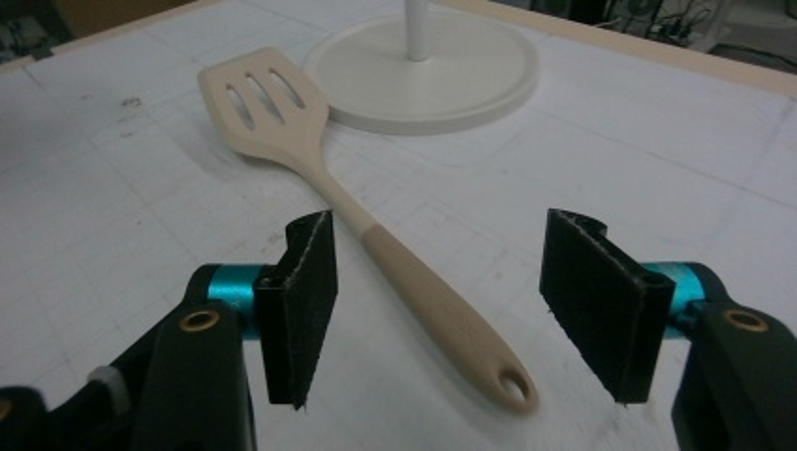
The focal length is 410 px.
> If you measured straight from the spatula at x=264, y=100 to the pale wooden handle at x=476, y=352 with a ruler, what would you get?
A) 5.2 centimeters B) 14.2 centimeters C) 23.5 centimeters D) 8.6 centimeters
C
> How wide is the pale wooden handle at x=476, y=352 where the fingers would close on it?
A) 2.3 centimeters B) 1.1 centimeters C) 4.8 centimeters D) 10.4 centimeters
A
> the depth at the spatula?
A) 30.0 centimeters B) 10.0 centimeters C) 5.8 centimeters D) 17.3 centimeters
A
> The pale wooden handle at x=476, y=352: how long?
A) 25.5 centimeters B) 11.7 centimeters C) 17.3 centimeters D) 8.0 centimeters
B
